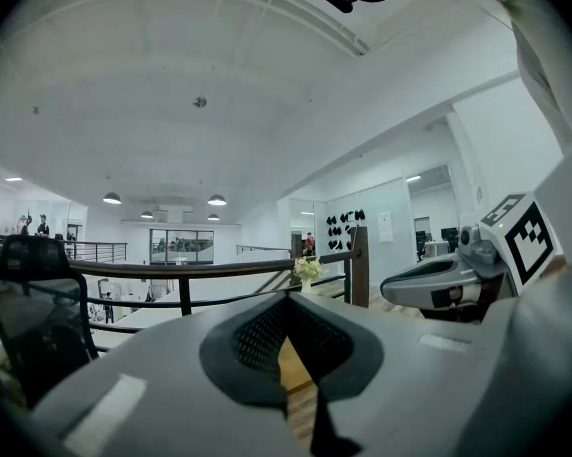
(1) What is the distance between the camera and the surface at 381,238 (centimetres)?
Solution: about 315.4 centimetres
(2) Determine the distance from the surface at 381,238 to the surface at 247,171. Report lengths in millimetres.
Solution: about 4036 millimetres
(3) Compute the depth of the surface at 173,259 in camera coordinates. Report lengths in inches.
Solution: about 199.6 inches
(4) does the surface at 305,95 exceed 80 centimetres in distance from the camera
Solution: yes
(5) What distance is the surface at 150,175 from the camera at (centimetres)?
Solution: about 350.4 centimetres
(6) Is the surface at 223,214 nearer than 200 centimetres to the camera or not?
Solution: no
